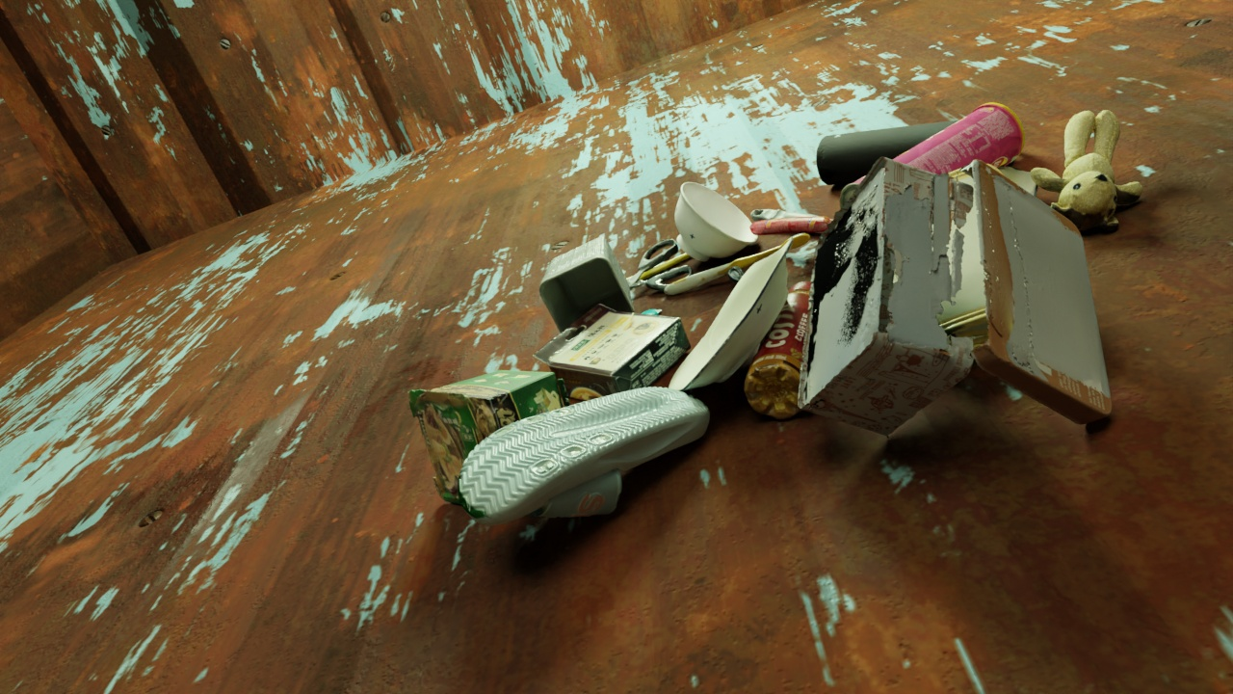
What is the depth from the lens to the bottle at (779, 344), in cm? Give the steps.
Edge pixels: (798, 282), (783, 419)
True size across the view ≈ 12.9 cm
Apparent size = sqrt((798 - 783)^2 + (419 - 282)^2) = 138 px
Focal length ≈ 880 px
Distance from the camera = focal length * true size / apparent size = 880 * 12.9 / 138 = 82.3 cm
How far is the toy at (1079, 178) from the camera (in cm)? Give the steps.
Edge pixels: (1118, 121), (1051, 206)
True size across the view ≈ 10.8 cm
Apparent size = sqrt((1118 - 1051)^2 + (206 - 121)^2) = 108 px
Distance from the camera = focal length * true size / apparent size = 880 * 10.8 / 108 = 88.0 cm
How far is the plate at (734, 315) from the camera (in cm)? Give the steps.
Edge pixels: (792, 238), (686, 390)
True size across the view ≈ 17.5 cm
Apparent size = sqrt((792 - 686)^2 + (390 - 238)^2) = 185 px
Distance from the camera = focal length * true size / apparent size = 880 * 17.5 / 185 = 83.2 cm
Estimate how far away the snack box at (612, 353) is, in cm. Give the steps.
Edge pixels: (566, 402), (679, 318)
True size across the view ≈ 15.1 cm
Apparent size = sqrt((679 - 566)^2 + (402 - 318)^2) = 141 px
Distance from the camera = focal length * true size / apparent size = 880 * 15.1 / 141 = 94.2 cm
